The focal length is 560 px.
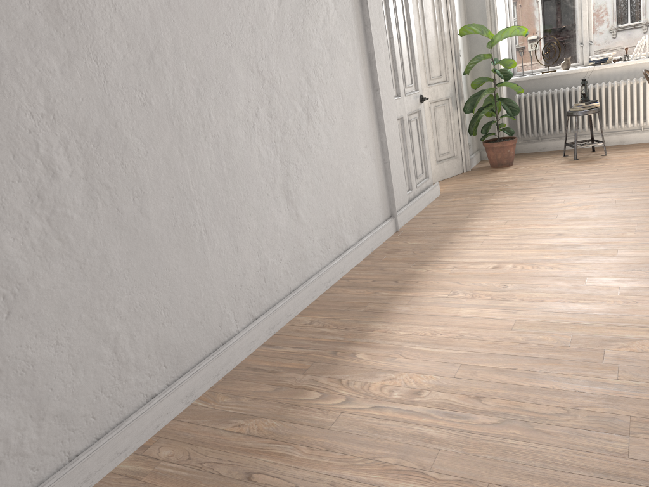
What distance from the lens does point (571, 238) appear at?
390 cm

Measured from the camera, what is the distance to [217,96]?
9.34ft

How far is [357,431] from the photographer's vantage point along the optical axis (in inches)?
87.2

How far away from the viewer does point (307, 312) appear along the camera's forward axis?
135 inches

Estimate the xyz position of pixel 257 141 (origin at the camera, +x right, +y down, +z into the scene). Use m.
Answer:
(-0.37, -0.60, 3.14)

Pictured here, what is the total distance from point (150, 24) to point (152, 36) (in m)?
0.05

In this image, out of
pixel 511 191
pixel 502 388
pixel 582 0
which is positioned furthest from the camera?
pixel 582 0

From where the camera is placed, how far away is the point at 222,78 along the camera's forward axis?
289 cm

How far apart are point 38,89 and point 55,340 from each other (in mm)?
909

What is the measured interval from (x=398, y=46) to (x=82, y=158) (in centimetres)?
353

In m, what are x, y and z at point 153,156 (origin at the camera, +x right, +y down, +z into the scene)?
(-0.76, -0.40, 2.48)

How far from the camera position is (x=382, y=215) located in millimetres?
4609

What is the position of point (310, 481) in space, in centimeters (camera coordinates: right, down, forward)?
(-5, 82, 198)

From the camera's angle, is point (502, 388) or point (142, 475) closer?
point (142, 475)

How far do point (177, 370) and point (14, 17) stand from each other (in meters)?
1.56

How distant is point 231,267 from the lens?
294cm

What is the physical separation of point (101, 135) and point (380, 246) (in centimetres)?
263

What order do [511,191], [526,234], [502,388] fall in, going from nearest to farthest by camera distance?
[502,388] → [526,234] → [511,191]

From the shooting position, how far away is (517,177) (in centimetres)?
597

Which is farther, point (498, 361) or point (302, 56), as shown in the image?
point (302, 56)

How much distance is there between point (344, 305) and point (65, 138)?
74.5 inches

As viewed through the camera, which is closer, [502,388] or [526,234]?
[502,388]

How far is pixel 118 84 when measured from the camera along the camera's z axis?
232 cm
